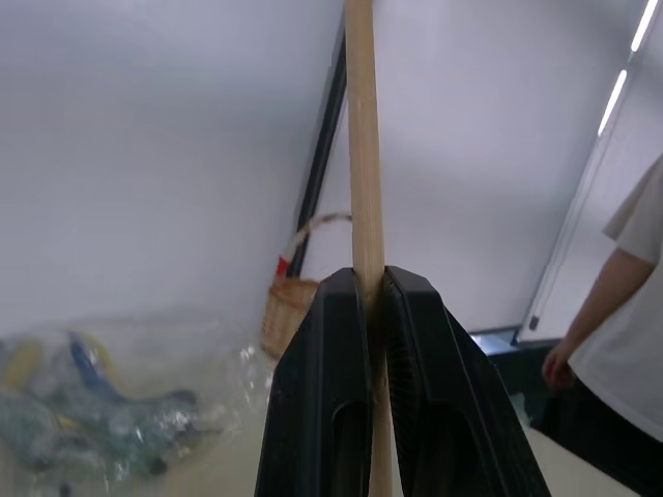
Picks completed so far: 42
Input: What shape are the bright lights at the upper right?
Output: Long, thin strips
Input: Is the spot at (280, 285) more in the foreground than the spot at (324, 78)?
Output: Yes.
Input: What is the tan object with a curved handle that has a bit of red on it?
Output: It looks like a small woven basket.
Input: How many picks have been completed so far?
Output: 42 picks
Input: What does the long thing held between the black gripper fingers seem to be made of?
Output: It seems to be made of light-coloured wood.
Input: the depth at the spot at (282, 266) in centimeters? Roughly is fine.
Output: About 69 cm.
